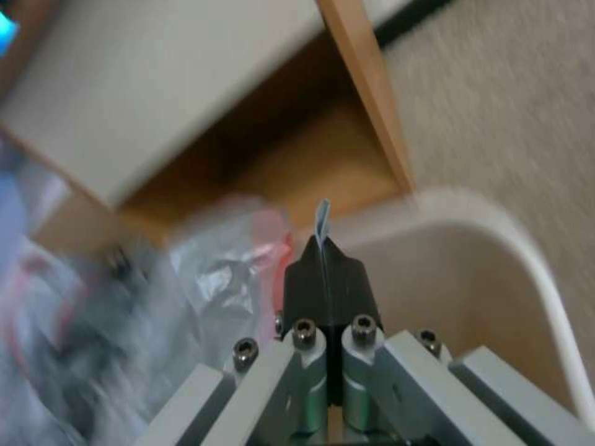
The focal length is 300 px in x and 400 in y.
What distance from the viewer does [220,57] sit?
0.308 metres

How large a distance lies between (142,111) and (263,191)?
34.4 centimetres

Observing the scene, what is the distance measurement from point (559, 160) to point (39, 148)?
0.659 meters

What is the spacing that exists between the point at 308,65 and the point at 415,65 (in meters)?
0.225

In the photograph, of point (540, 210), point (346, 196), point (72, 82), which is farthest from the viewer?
point (346, 196)

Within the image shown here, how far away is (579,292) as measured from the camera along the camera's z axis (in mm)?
334

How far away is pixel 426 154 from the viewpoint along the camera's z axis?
0.530 meters

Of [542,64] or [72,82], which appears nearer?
[72,82]

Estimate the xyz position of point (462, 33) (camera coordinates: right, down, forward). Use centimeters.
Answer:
(32.8, -28.3, 59.0)

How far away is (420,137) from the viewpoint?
553 millimetres

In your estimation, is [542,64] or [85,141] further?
[542,64]

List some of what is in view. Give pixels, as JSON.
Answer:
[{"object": "garbage bag", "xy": [211, 273]}]

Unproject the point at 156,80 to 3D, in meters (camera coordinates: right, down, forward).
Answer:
(-0.148, -0.114, 0.316)

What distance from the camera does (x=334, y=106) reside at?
0.632 meters

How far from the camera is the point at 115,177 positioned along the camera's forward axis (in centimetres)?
38.8

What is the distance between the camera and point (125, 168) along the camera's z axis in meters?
0.381

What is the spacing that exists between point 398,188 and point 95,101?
1.332 feet

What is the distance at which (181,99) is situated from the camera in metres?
0.331
